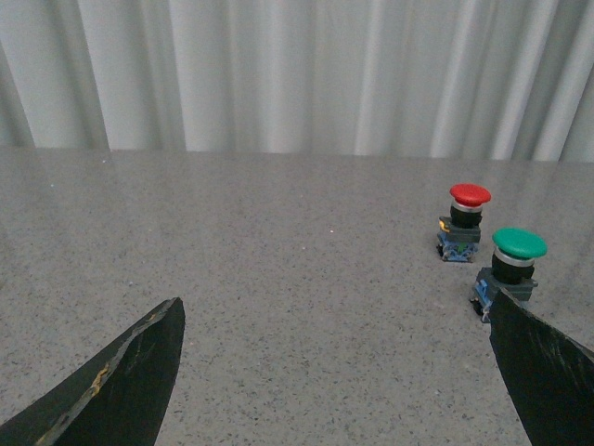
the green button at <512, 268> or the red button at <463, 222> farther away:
red button
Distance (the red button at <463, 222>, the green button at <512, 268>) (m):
0.093
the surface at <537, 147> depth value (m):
0.683
